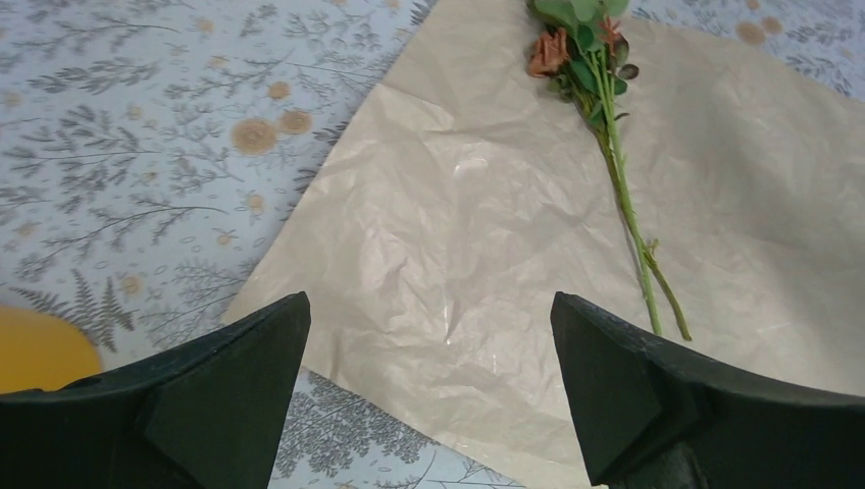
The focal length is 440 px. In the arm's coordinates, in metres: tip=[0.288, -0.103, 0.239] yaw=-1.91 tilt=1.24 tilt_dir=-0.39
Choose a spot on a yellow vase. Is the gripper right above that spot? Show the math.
Yellow vase: pixel (49, 357)
Spot straight below the gripper: (391, 367)
Offset right in the image: about -0.218 m
Offset up in the image: about -0.003 m
Image right, in the arm's axes = (cos(yaw), sin(yaw)) = (cos(-1.91), sin(-1.91)) = (-0.333, -0.943)
Image up, in the arm's axes = (-sin(yaw), cos(yaw)) = (0.943, -0.333)
Move = offset right * image right + offset up * image up = -0.218 * (-0.333, -0.943) + (-0.003) * (0.943, -0.333) = (0.070, 0.207) m
New position = tip + move = (0.288, -0.103) + (0.070, 0.207) = (0.358, 0.104) m
Length of the move = sqrt(0.070^2 + 0.207^2) = 0.219 m
Lined up (within 0.02 m)? 0.219 >= 0.02, so no
